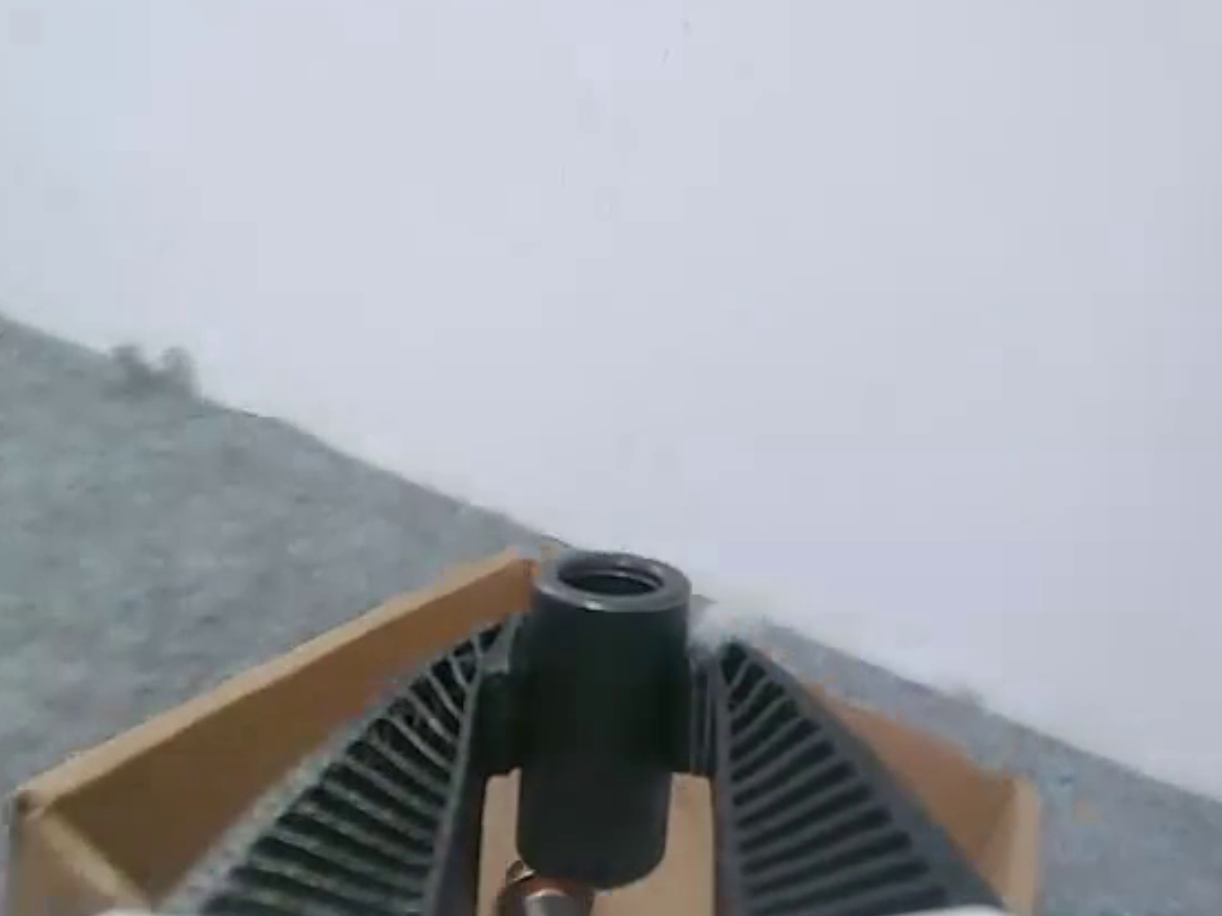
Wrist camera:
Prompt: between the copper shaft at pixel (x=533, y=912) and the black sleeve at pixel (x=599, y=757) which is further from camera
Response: the copper shaft

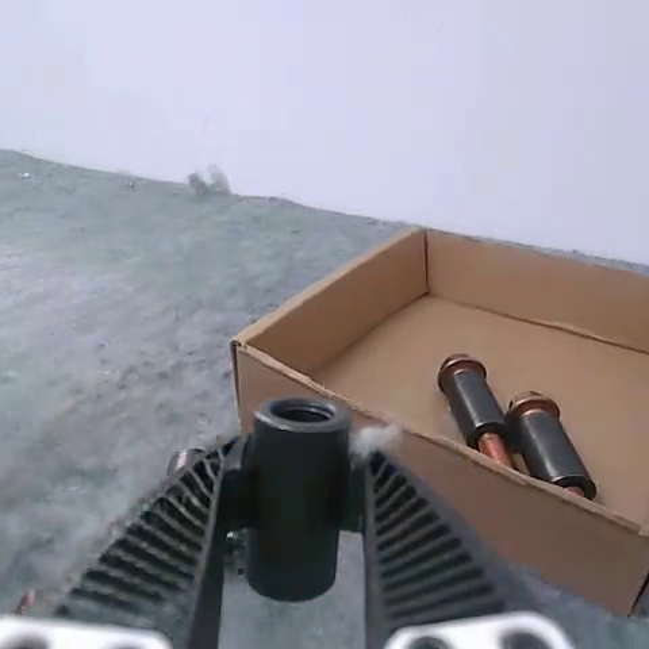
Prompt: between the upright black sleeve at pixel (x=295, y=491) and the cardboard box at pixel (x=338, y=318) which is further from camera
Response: the cardboard box

